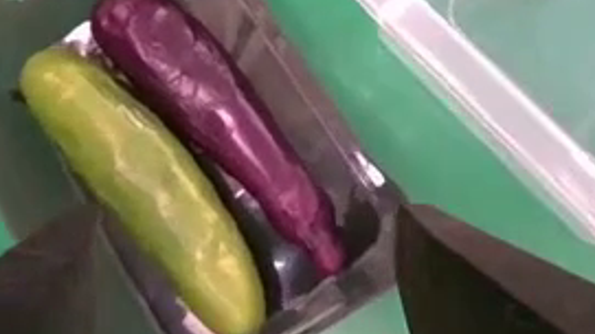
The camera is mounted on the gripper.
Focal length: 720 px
If the image is covered over from the bottom upward, is the purple eggplant hidden before the green cucumber? No
If I flick the green cucumber sideways toward whichever left-or-right border of the image is farthest, does it go left or right? Right
Suppose you tipped the photo onto its side so its top edge faced right. Which of the purple eggplant or the green cucumber would sit nearer the right edge? The purple eggplant
